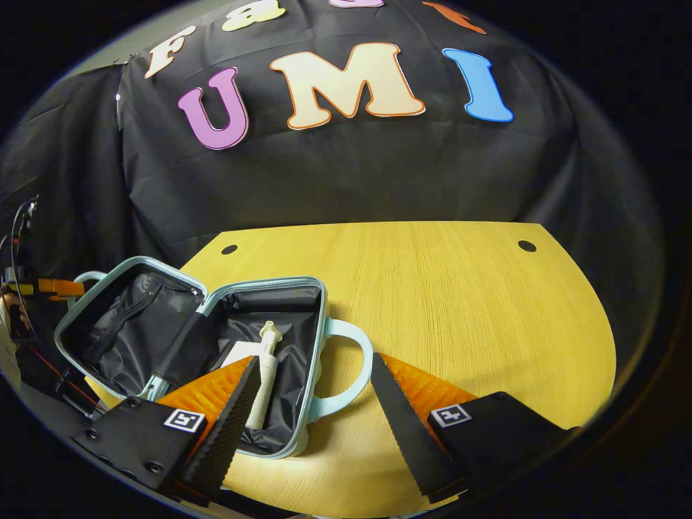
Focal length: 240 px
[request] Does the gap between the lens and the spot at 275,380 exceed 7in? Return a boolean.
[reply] True
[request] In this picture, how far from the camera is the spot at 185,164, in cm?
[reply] 64.3
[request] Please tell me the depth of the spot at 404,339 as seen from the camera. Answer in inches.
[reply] 14.2
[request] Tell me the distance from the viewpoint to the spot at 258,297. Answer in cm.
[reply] 40.2
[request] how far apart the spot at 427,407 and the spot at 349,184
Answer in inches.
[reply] 26.7
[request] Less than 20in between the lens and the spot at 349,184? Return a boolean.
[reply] False
